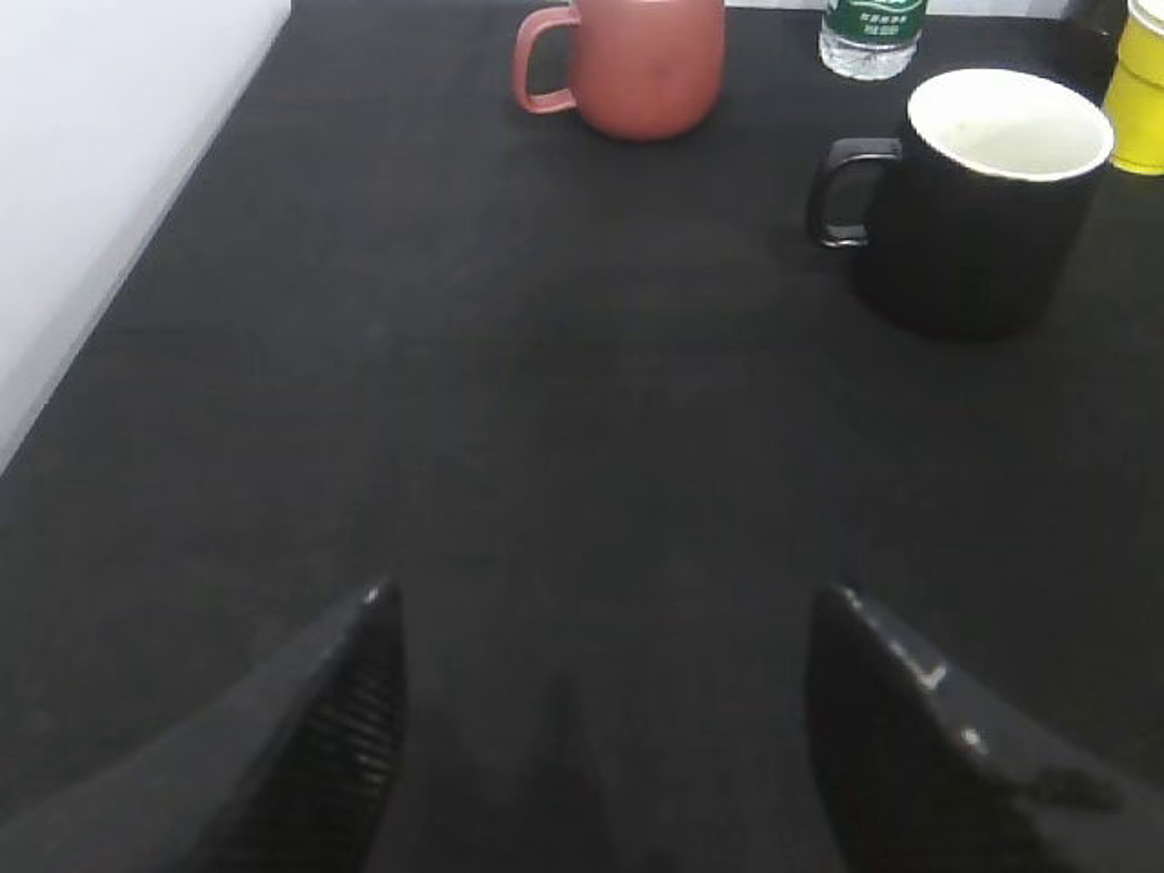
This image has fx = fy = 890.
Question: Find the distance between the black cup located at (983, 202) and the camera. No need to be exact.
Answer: About 35 centimetres

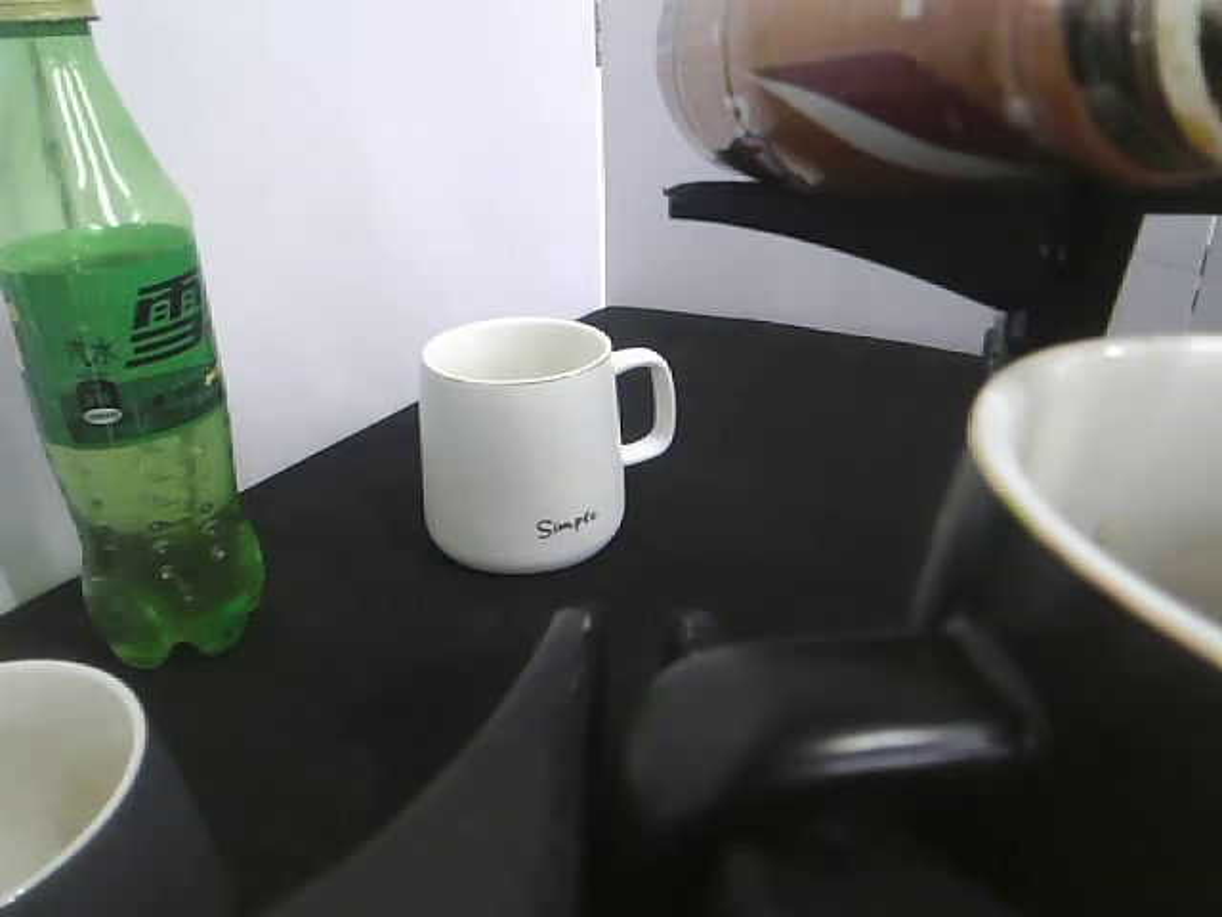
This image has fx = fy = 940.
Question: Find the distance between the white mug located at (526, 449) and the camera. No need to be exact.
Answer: About 38 centimetres

